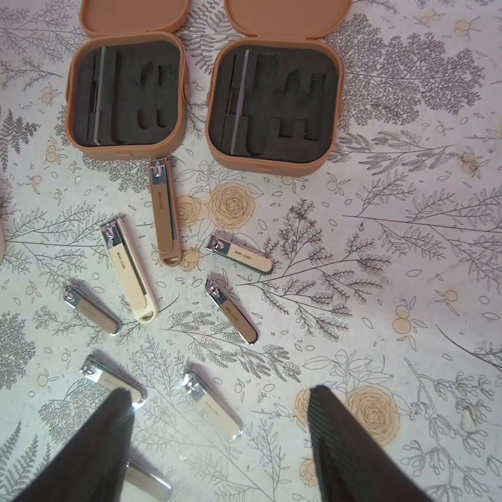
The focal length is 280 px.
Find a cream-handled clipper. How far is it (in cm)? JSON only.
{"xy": [138, 293], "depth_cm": 23.2}
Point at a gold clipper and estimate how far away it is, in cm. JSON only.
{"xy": [224, 248], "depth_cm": 23.0}
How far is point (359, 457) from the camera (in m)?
0.07
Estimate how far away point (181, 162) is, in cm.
25.8
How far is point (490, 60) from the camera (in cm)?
23.9
